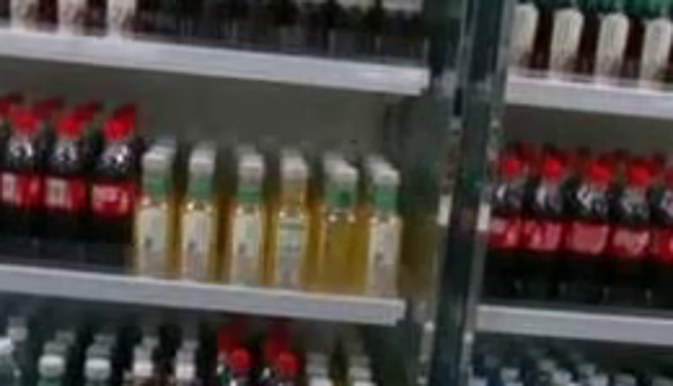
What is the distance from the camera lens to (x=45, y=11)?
4.262 feet

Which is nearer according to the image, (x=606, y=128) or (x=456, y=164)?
(x=456, y=164)

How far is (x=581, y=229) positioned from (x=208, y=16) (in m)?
0.684

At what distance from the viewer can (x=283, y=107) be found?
1.622 metres

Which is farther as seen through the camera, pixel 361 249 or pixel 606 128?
pixel 606 128

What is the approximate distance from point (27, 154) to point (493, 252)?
0.751 metres

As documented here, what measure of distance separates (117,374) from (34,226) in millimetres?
281

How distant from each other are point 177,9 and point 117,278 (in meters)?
0.426

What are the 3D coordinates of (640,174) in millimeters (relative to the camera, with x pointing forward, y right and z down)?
(1419, 488, -28)

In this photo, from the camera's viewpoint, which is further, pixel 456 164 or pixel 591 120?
pixel 591 120

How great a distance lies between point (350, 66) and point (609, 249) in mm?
518

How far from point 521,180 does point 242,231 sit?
455 mm

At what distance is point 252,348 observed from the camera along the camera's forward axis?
143.2 cm

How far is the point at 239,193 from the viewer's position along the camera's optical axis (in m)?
1.335

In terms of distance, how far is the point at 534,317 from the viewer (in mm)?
1360

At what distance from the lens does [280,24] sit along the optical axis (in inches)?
53.25

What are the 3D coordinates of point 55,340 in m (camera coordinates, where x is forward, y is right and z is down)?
(1.424, -0.486, 0.254)

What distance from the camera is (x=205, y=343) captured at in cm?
148.5

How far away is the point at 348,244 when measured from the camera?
4.485 feet

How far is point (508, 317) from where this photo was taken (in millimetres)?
1355

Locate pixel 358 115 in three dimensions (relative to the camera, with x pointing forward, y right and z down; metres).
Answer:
(1.628, 0.038, -0.145)
